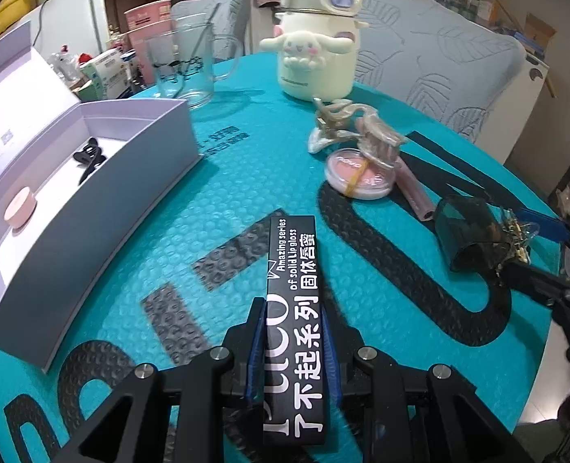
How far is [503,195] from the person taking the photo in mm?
180

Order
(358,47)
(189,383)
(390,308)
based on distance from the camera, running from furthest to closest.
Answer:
1. (358,47)
2. (390,308)
3. (189,383)

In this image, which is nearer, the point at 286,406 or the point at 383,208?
the point at 286,406

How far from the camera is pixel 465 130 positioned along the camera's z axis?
29.8cm

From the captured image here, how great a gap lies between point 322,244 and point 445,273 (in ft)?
0.28

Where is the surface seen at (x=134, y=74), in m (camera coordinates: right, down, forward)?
(-0.371, -0.389, 0.442)

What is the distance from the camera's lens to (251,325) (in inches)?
3.72

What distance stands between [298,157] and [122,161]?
138 mm

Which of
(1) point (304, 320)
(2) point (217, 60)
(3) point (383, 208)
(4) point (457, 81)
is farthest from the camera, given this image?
(2) point (217, 60)

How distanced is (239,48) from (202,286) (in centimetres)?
30.5

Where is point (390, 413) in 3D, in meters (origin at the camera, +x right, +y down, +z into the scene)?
(0.028, 0.048, 0.049)

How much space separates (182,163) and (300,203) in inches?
4.00

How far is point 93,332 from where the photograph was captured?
112mm

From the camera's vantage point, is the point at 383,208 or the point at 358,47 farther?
the point at 358,47

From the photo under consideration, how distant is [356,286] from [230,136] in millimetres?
180

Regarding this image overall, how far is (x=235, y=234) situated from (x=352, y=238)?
0.244 ft

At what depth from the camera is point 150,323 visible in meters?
0.12

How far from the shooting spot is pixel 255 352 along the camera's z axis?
0.08 metres

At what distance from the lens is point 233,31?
44.6cm

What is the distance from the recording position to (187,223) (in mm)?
162

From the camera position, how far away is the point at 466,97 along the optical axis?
0.906 feet

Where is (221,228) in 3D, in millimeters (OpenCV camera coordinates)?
(-42, -2, 159)

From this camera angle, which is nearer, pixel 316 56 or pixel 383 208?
pixel 383 208
